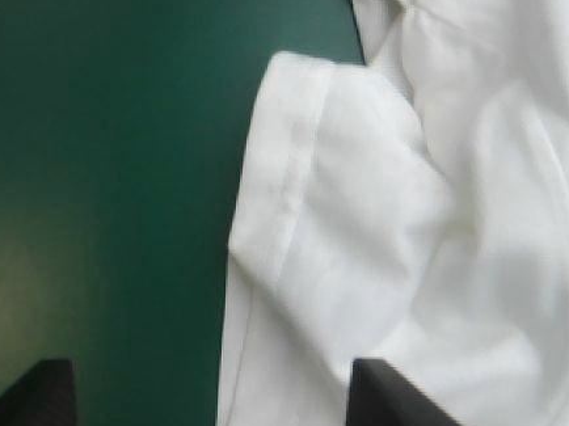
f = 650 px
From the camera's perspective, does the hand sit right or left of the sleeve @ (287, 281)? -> left
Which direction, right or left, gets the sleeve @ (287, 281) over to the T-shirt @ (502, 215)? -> right
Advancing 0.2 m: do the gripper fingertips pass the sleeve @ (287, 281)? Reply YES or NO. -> YES
